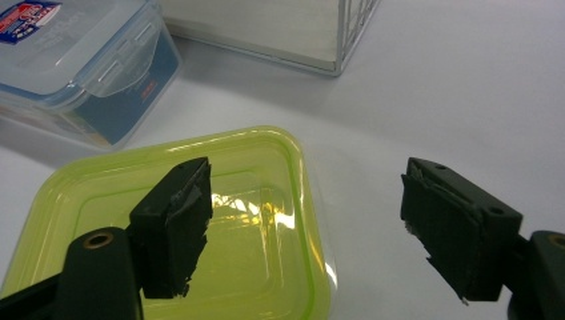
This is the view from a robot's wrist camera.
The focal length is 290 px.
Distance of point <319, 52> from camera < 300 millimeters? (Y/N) Y.
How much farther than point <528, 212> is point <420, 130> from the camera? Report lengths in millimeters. The gap is 37 millimeters.
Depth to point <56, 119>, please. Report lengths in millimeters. The camera is 204 millimeters from point <56, 119>.
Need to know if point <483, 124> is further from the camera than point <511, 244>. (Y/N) Y.
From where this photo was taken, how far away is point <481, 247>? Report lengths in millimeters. Its depth is about 67 millimeters.
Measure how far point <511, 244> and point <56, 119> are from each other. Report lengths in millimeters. Close to 259 millimeters.
